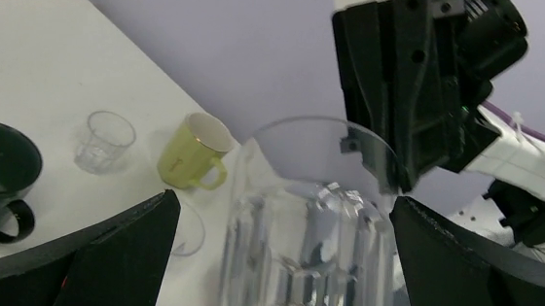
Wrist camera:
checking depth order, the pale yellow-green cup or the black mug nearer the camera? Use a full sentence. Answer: From the camera's viewpoint, the closer of the pale yellow-green cup and the black mug is the black mug.
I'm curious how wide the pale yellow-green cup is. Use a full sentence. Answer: Side to side, the width of the pale yellow-green cup is about 90mm.
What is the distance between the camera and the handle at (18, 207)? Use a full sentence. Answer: In this image, the depth of the handle at (18, 207) is roughly 351mm.
